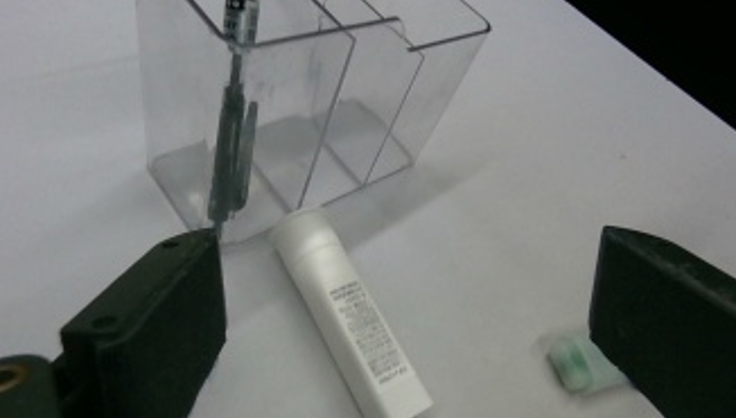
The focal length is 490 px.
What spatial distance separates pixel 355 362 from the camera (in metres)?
0.172

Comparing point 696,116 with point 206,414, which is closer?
point 206,414

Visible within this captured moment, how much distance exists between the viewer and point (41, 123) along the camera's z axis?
215 mm

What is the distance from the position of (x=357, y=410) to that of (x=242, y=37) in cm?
14.0

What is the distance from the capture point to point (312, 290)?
0.185 m

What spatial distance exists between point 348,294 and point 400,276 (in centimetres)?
4.6

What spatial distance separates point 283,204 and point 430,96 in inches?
3.12

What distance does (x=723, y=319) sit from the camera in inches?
2.67

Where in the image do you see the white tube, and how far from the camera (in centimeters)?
[348,331], 17.5 centimeters

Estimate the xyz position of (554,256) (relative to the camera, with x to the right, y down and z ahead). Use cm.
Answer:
(10.0, 2.5, 26.1)

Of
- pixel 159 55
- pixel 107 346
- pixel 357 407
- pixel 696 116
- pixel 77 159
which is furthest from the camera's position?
pixel 696 116

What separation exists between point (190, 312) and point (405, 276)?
0.150m

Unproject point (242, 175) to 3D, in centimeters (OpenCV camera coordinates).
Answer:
(-4.3, -1.2, 16.8)

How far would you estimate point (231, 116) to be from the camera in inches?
5.64

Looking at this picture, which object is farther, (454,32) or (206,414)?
(454,32)

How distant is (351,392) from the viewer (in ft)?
0.600

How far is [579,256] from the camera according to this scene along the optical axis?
267mm

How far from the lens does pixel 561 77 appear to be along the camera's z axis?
1.264 ft
